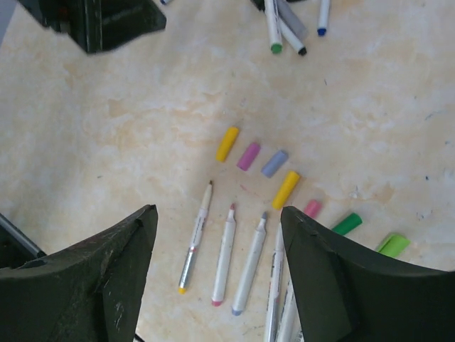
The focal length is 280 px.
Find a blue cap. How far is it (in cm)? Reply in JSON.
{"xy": [279, 159], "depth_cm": 29.0}
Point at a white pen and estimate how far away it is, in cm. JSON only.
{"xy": [190, 260], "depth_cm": 31.7}
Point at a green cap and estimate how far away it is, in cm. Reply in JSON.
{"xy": [352, 221], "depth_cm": 25.5}
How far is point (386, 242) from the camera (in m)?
0.252
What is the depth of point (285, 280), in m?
0.280
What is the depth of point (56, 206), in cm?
41.6
